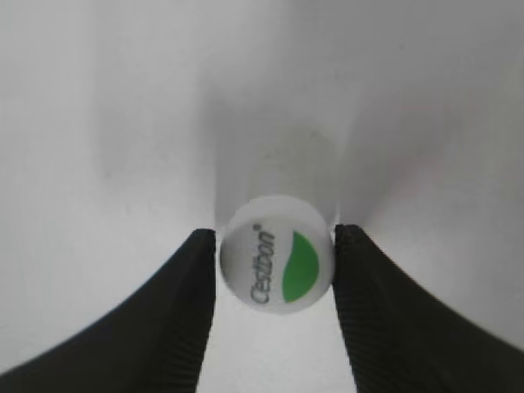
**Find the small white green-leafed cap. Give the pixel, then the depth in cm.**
x=275, y=266, 10.9 cm

